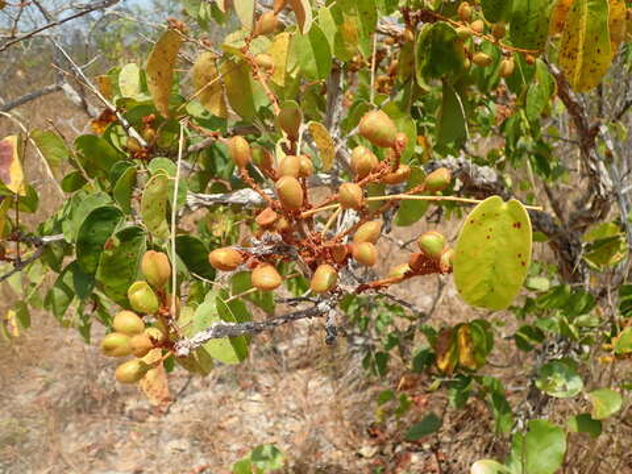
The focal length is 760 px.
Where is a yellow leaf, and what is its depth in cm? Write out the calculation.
Pixel: (162, 69)
Edges: (158, 111), (169, 29)
Apparent size = √((169 − 158)² + (111 − 29)²) = 83 px
Real size ≈ 5.4 cm
Distance = focal length × real size / apparent size = 760 × 5.4 / 83 = 49.4 cm
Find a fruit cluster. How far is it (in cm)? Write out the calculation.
Pixel: (348, 195)
Edges: (211, 253), (448, 184)
Apparent size = √((448 − 211)² + (253 − 184)²) = 247 px
Real size ≈ 13.8 cm
Distance = focal length × real size / apparent size = 760 × 13.8 / 247 = 42.5 cm
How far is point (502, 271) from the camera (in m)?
0.372
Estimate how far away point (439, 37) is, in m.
0.582
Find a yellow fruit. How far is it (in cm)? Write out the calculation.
Pixel: (156, 267)
Edges: (150, 250), (161, 287)
Apparent size = √((161 − 150)² + (287 − 250)²) = 39 px
Real size ≈ 2.2 cm
Distance = focal length × real size / apparent size = 760 × 2.2 / 39 = 42.9 cm
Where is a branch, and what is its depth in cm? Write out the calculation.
Pixel: (252, 327)
Edges: (175, 346), (337, 302)
Apparent size = √((337 − 175)² + (346 − 302)²) = 168 px
Real size ≈ 9.2 cm
Distance = focal length × real size / apparent size = 760 × 9.2 / 168 = 41.6 cm
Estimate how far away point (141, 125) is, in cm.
65.1
